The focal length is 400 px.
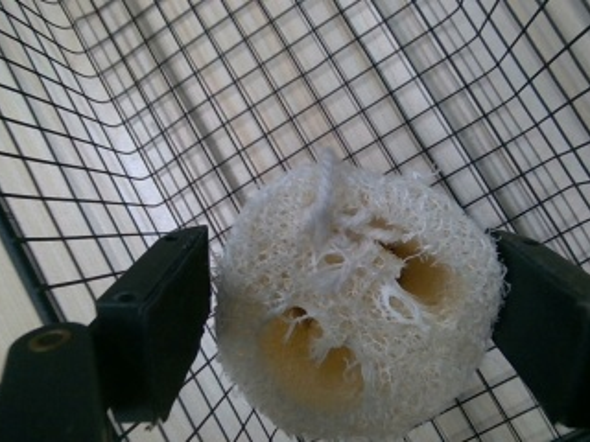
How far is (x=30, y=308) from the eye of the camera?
18.6 cm

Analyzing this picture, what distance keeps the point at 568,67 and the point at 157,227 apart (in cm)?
17.5

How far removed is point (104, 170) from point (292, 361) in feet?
0.478

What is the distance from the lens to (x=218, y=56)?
0.169 metres

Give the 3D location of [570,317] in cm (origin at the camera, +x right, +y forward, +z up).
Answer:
(4.4, 6.3, -1.6)

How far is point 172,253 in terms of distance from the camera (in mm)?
82

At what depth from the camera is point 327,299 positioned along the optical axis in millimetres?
67

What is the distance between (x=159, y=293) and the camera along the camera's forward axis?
0.068 metres

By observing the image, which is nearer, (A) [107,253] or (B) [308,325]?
(B) [308,325]

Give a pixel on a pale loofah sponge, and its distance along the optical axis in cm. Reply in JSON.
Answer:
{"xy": [356, 304], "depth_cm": 6.8}

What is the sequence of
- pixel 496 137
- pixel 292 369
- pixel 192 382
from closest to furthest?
pixel 292 369 → pixel 496 137 → pixel 192 382

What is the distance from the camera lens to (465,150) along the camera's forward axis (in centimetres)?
15.1

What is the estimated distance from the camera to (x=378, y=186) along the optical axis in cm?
6.5

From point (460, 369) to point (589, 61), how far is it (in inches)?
5.43

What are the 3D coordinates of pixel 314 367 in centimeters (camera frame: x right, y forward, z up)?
(0.4, 7.2, -2.6)

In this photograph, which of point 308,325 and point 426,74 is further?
point 426,74

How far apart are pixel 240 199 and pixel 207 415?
87 mm

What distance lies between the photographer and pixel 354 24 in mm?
159
